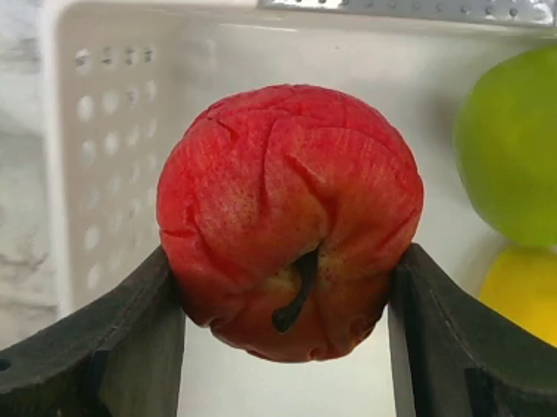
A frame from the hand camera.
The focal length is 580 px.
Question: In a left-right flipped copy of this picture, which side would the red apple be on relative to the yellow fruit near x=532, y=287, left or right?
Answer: Right.

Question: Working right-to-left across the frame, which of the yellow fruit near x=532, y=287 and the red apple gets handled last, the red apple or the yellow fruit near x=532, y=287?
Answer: The red apple.

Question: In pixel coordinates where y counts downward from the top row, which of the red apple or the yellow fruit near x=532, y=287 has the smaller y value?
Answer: The red apple.

